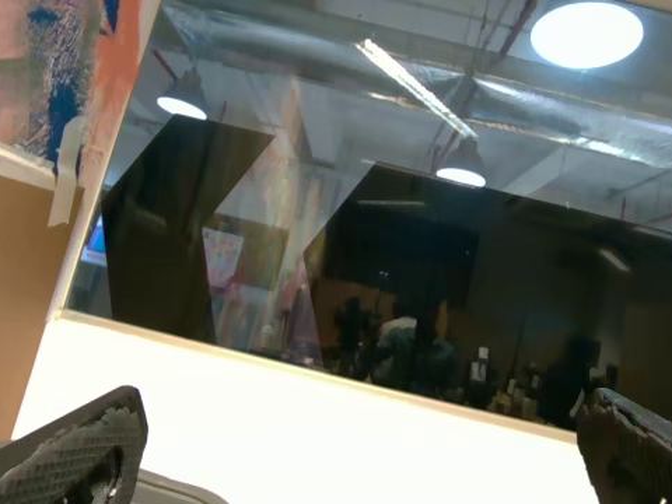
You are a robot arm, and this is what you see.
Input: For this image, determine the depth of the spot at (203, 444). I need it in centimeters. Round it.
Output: About 82 cm
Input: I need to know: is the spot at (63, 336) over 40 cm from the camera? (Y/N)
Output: Y
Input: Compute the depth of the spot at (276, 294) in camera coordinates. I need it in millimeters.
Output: About 886 mm
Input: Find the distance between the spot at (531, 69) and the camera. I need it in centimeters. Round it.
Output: About 91 cm
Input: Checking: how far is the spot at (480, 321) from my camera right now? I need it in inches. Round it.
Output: About 34 in
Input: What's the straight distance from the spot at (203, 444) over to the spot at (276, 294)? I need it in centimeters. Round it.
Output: About 29 cm
